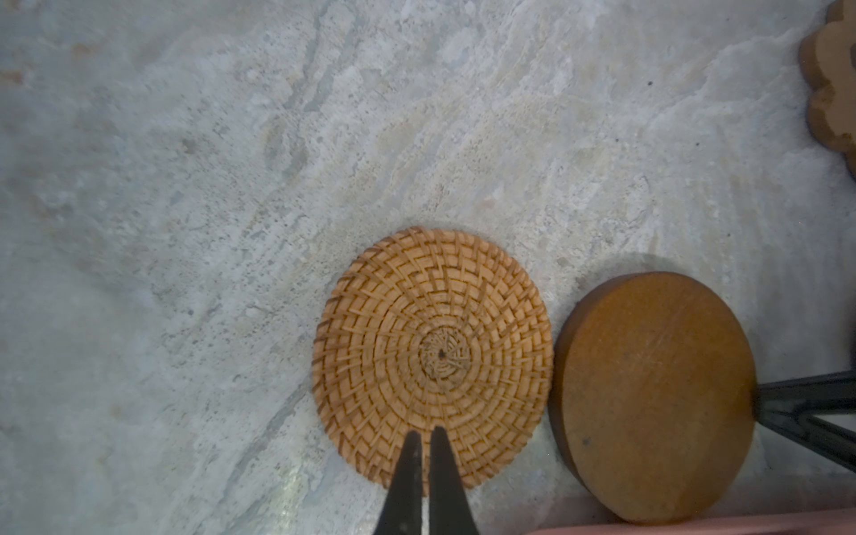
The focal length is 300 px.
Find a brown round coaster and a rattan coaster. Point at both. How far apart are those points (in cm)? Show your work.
Brown round coaster: pixel (652, 420), depth ≈ 14.0 cm
Rattan coaster: pixel (435, 342), depth ≈ 13.0 cm
Difference across the image ≈ 10.8 cm
Depth difference = 14.0 − 13.0 = 1.0 cm
Total distance = √(difference across the image² + depth difference²) = √(10.8² + 1.0²) = 10.8 cm
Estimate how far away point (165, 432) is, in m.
0.116
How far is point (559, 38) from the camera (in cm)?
15.5
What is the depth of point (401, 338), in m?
0.127
